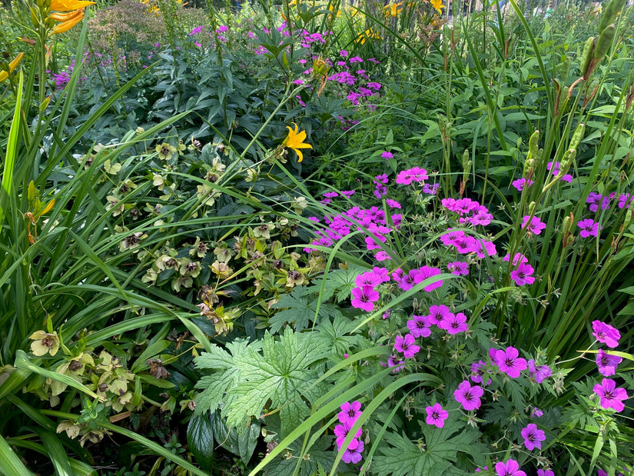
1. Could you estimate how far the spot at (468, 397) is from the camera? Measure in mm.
Roughly 678mm from the viewpoint.
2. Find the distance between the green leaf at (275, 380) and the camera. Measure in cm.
Approximately 73.6cm.
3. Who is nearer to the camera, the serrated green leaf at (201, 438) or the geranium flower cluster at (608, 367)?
The geranium flower cluster is in front.
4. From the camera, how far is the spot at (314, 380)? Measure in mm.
The spot at (314, 380) sits about 737mm away.
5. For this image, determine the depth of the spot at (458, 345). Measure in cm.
Depth: 71.8cm.
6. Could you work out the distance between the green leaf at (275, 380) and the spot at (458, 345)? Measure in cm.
Around 23.9cm, point to point.
